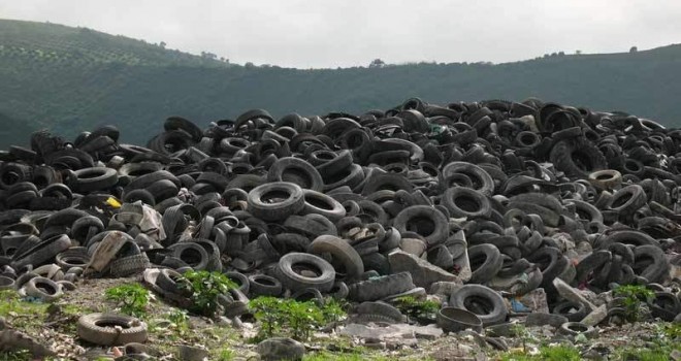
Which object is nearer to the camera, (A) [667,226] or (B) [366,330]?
(B) [366,330]

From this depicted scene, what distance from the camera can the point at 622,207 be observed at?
74.5 ft

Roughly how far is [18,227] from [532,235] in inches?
418

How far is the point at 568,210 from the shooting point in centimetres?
2158

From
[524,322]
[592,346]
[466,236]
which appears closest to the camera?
[592,346]

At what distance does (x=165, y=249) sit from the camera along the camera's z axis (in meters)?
16.1

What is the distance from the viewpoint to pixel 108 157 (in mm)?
25047

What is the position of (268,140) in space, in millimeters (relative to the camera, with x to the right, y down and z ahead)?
(-1904, -1055, 24297)

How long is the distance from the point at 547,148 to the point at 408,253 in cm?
1155

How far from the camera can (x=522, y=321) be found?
49.2 feet

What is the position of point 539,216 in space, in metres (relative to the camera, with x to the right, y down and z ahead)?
(4.44, 0.80, 20.47)

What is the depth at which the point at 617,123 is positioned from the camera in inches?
1277

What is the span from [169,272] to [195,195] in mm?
7093

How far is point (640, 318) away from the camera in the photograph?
47.7ft

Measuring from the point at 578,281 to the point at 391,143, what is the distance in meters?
8.11

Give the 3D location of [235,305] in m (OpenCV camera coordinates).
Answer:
(-1.51, 1.80, 13.17)

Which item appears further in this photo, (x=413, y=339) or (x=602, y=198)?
(x=602, y=198)

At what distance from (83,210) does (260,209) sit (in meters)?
3.79

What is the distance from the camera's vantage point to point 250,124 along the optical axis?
29.1 meters

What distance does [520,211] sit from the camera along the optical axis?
20.2m

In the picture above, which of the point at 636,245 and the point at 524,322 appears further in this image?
the point at 636,245

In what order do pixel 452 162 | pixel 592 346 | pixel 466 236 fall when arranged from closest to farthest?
1. pixel 592 346
2. pixel 466 236
3. pixel 452 162

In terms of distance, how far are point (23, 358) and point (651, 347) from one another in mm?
7471
